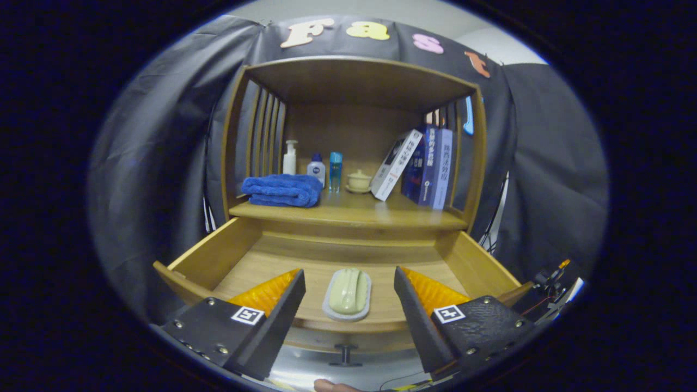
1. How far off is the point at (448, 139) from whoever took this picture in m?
0.405
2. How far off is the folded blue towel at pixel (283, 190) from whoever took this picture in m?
0.355
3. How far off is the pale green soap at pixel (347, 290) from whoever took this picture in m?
0.248
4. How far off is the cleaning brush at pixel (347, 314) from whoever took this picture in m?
0.215
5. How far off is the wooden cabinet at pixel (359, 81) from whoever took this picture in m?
0.377
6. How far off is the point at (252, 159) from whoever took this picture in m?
0.398
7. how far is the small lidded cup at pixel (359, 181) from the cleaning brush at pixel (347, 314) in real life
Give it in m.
0.428
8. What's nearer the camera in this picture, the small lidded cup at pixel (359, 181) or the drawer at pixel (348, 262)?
drawer
